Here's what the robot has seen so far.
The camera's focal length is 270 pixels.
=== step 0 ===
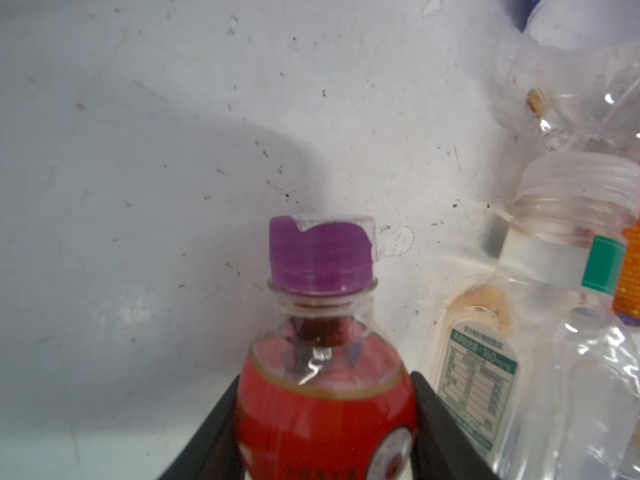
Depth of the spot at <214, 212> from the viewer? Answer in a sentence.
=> Looking through the camera, the spot at <214, 212> is about 9.7 cm away.
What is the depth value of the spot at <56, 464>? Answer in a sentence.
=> The photo places the spot at <56, 464> at a depth of 9.7 cm.
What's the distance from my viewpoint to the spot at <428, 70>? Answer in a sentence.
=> The z-distance from the camera to the spot at <428, 70> is 11.1 cm.
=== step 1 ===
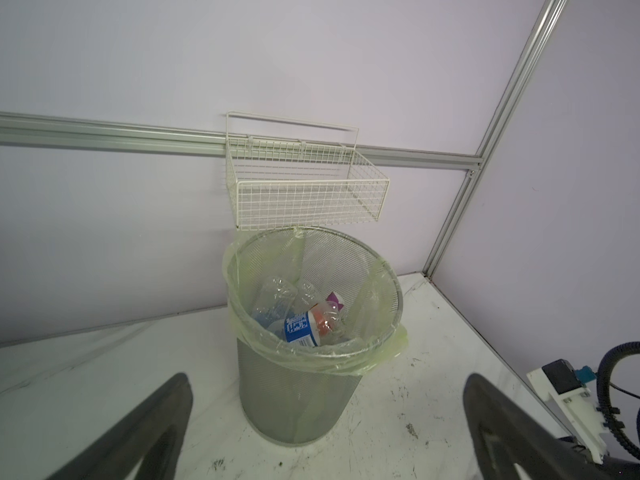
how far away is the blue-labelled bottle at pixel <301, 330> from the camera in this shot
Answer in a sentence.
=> Measured from the camera, the blue-labelled bottle at pixel <301, 330> is 42.5 cm away.
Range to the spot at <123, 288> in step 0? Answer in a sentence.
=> The range from the camera to the spot at <123, 288> in step 0 is 9.4 cm.
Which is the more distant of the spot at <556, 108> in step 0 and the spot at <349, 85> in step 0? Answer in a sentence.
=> Given the spot at <556, 108> in step 0 and the spot at <349, 85> in step 0, the farther one from the lens is the spot at <556, 108> in step 0.
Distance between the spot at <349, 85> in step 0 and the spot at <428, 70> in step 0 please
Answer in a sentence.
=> Measured in 3D, the distance from the spot at <349, 85> in step 0 to the spot at <428, 70> in step 0 is 3.7 cm.
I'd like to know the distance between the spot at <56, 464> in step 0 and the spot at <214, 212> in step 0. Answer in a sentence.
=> The Euclidean distance from the spot at <56, 464> in step 0 to the spot at <214, 212> in step 0 measures 9.7 cm.
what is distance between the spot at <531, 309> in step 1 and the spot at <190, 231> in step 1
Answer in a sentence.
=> The vector from the spot at <531, 309> in step 1 to the spot at <190, 231> in step 1 has a length of 85.5 cm.
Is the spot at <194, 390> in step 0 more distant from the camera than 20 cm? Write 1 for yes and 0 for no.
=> 0
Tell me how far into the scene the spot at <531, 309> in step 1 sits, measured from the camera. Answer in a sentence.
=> The camera is separated from the spot at <531, 309> in step 1 by 69.1 cm.
